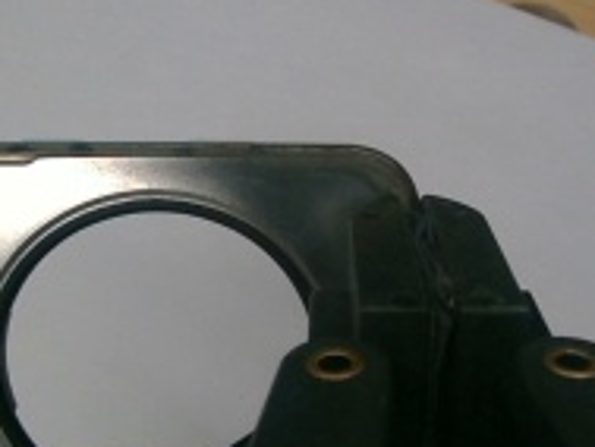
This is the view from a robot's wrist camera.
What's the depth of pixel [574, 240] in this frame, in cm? 25.3 cm.
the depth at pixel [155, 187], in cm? 9.0 cm.
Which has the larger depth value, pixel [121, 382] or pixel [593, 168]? Pixel [593, 168].
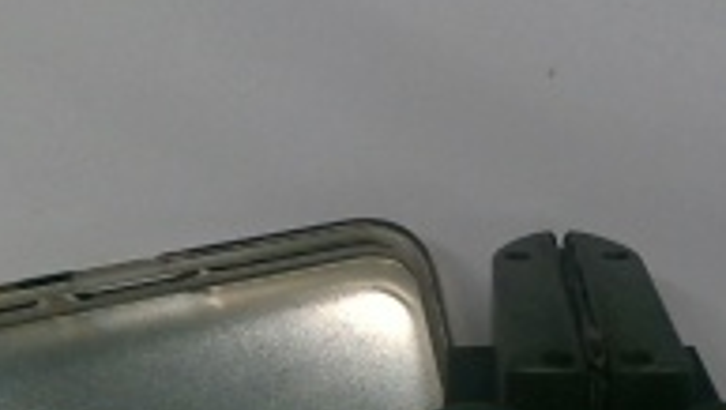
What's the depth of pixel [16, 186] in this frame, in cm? 12.6 cm.
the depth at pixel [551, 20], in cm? 13.3 cm.
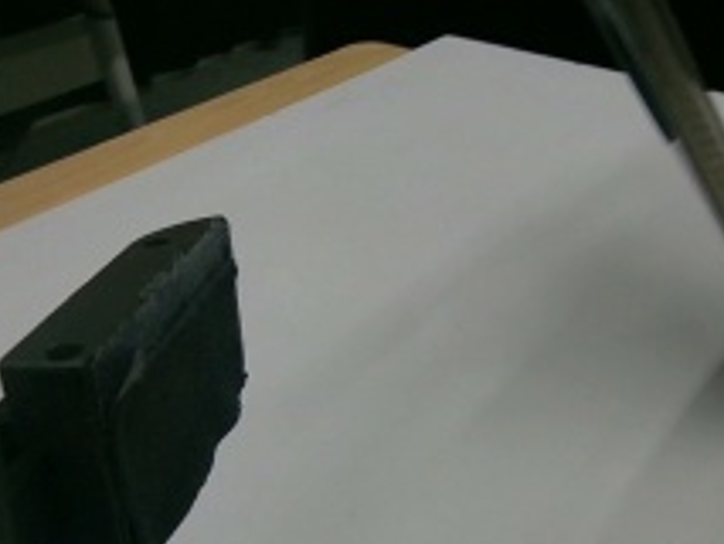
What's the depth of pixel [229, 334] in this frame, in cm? 10.5 cm.
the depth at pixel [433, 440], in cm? 26.1 cm.
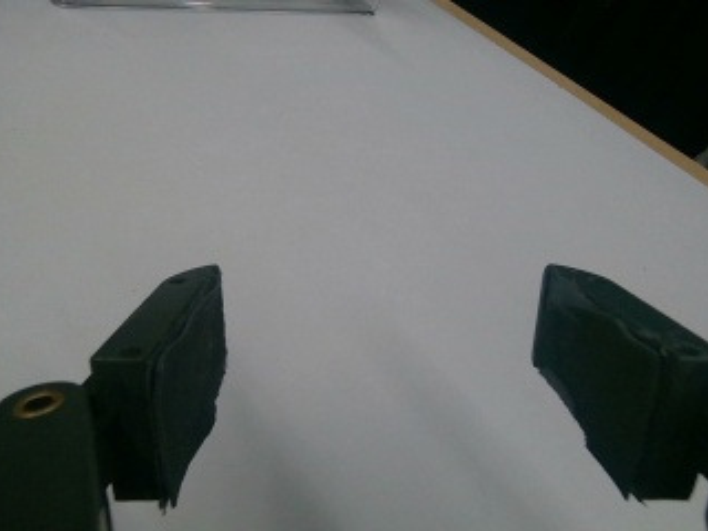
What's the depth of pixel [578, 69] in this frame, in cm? 147.3 cm.
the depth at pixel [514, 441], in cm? 16.9 cm.
